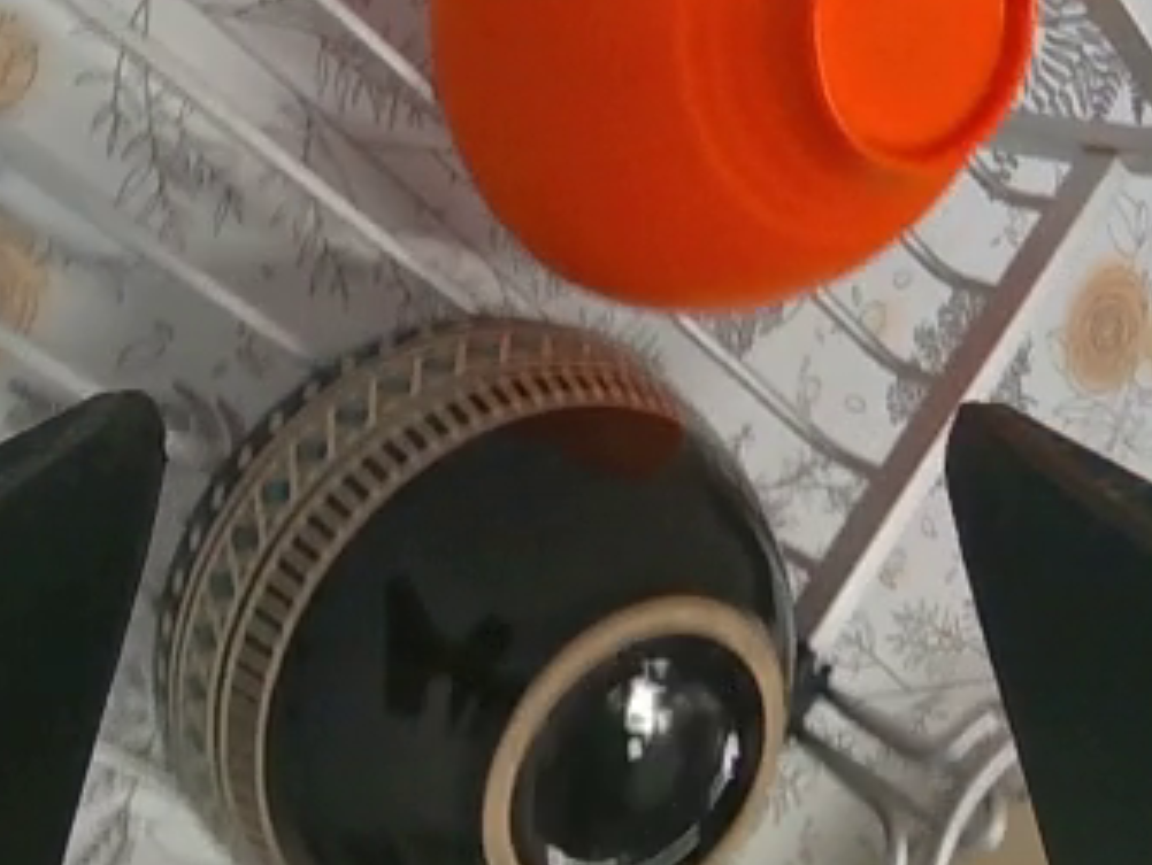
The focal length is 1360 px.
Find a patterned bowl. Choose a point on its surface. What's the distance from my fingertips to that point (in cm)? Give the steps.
Where the fingertips would meet: pixel (550, 428), depth ~ 14.9 cm
Patterned bowl: pixel (477, 666), depth ~ 18.7 cm
Forward = object depth - fingertip depth = 18.7 - 14.9 = 3.8 cm
Right of the fingertips ~ -1.0 cm
Down from the fingertips ~ 3.8 cm
Straight-line distance = sqrt(forward**2 + right**2 + down**2) = sqrt(3.8**2 + (-1.0)**2 + 3.8**2) = 5.5 cm
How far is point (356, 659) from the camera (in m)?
0.190
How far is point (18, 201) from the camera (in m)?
0.238
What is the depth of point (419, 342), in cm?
22.0
